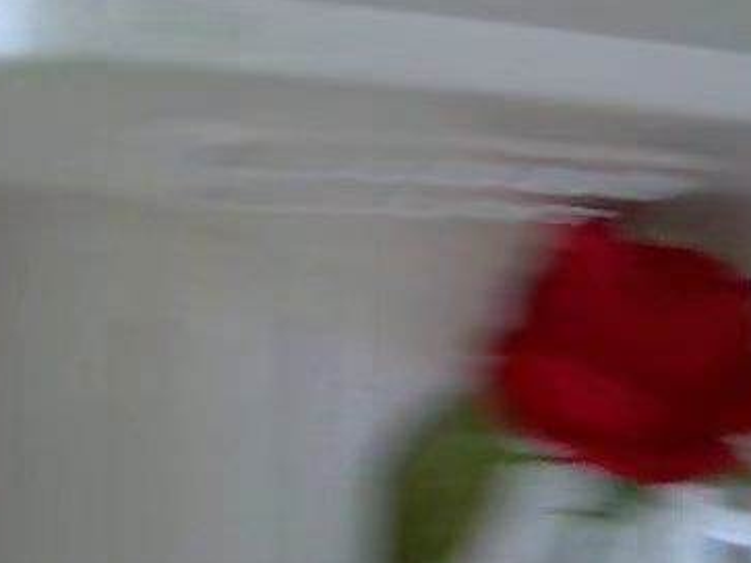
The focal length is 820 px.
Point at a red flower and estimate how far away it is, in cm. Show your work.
Position in the image: (609, 350)
Endpoints: (590, 467), (711, 260)
Size in pixels = sqrt((711 - 590)^2 + (467 - 260)^2) = 240 px
Physical size: about 6.3 cm
Distance = focal length * physical size / size in pixels = 820 * 6.3 / 240 = 21.5 cm
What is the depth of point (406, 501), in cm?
24.8
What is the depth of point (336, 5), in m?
0.268
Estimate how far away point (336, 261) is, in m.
0.254
